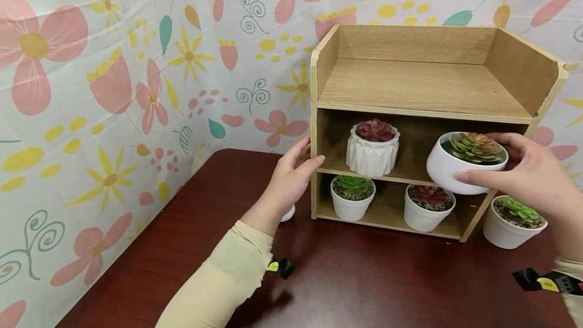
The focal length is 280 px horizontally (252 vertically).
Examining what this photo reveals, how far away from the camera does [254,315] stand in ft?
1.581

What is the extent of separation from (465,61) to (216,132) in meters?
0.670

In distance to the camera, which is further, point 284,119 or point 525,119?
point 284,119

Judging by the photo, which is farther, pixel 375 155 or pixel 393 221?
pixel 393 221

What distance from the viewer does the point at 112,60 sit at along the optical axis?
40.1cm

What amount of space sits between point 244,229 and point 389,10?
533 mm

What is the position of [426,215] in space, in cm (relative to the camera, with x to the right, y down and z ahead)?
(26.3, 11.2, 53.3)

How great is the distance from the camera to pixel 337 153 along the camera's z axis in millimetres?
561

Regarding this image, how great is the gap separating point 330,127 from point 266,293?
0.385m

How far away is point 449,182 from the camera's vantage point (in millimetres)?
379

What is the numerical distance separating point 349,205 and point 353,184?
0.159 ft

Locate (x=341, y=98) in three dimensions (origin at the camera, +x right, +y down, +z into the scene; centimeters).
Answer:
(7.9, -11.5, 42.8)

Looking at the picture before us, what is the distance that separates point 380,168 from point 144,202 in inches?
18.72

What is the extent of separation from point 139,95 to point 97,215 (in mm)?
232

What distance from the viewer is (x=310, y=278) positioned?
52.9cm

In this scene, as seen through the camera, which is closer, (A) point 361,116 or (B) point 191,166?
(A) point 361,116

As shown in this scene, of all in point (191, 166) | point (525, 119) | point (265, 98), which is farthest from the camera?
point (191, 166)

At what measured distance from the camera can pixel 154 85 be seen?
549 mm

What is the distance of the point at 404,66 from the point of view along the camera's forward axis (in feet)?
1.806

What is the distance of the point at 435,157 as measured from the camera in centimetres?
40.0

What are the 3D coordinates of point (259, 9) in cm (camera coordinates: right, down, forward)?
(-6.7, -35.8, 56.4)

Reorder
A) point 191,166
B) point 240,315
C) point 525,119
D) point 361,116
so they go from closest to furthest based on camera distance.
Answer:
1. point 525,119
2. point 240,315
3. point 361,116
4. point 191,166

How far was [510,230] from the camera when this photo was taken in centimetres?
50.5
